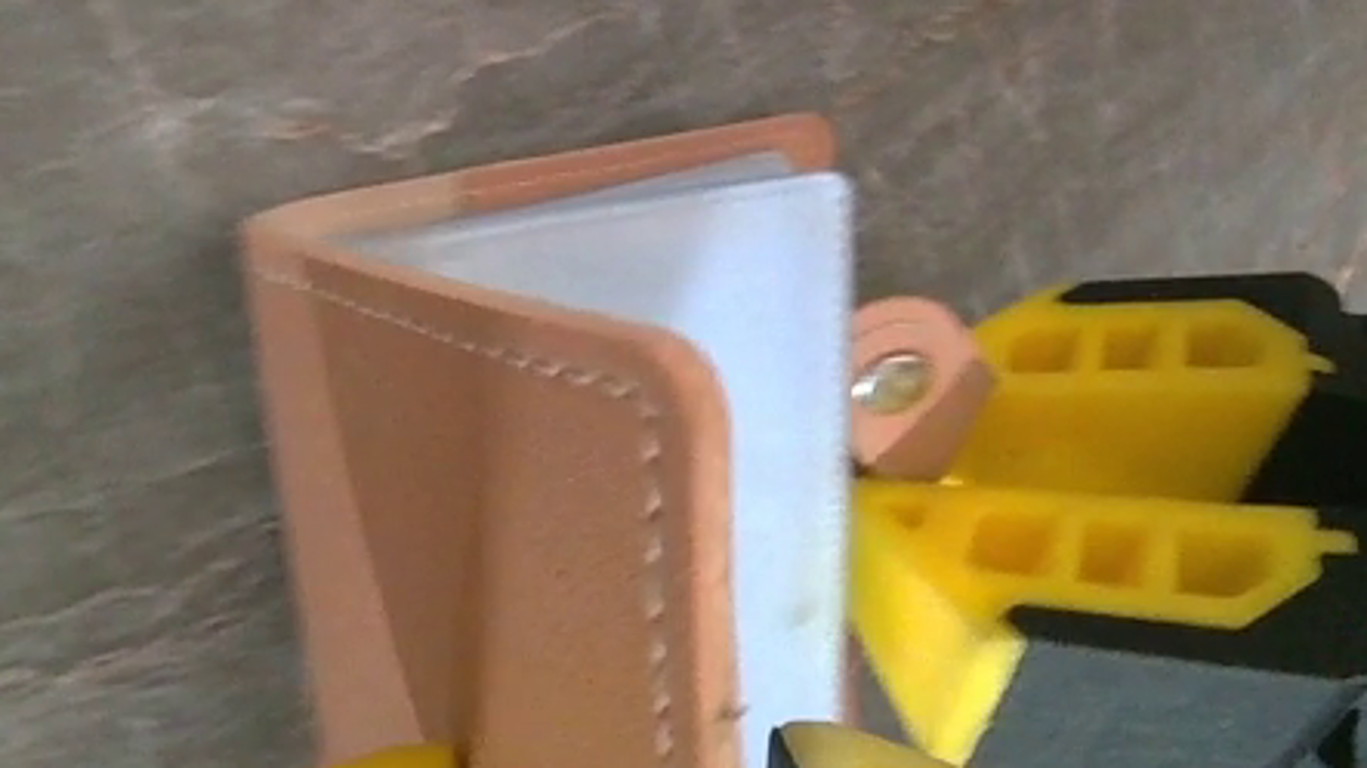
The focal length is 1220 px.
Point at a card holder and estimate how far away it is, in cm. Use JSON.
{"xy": [556, 377], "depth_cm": 8.0}
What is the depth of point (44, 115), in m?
0.113
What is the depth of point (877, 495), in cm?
16.3
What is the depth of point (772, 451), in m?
0.151
